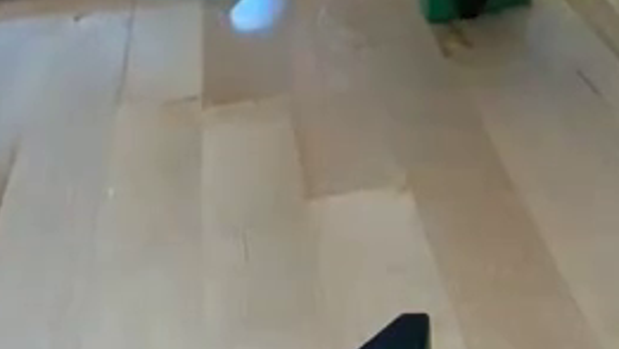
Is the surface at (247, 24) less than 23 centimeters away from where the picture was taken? Nope.
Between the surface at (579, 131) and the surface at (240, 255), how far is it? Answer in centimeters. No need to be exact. Around 18 centimeters.
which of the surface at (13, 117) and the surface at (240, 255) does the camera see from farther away The surface at (13, 117).
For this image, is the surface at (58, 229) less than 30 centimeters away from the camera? Nope.
